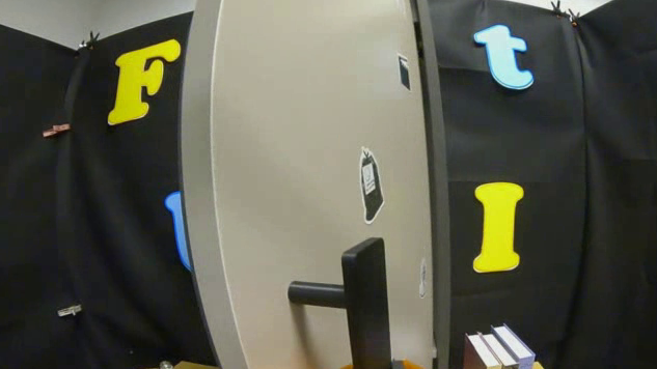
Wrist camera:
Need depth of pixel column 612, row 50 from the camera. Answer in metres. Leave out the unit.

0.71

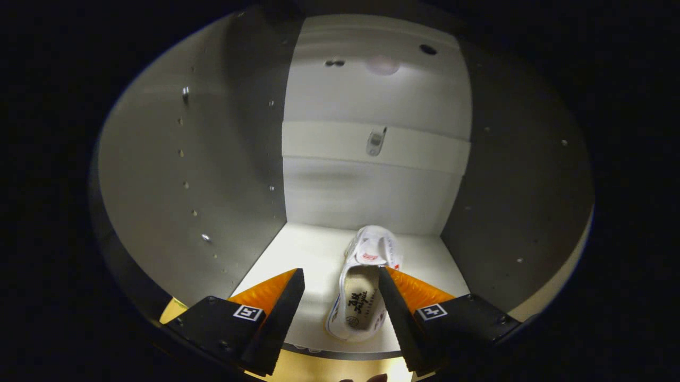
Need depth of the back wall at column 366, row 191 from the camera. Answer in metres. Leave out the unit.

0.31

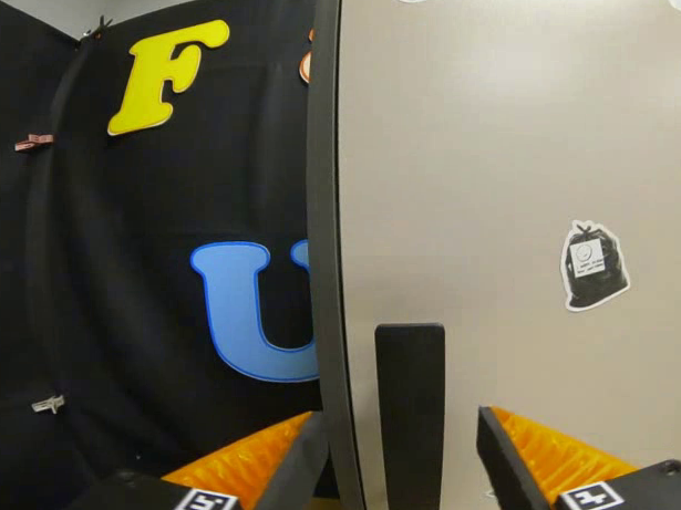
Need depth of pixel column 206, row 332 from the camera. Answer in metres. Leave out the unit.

0.61

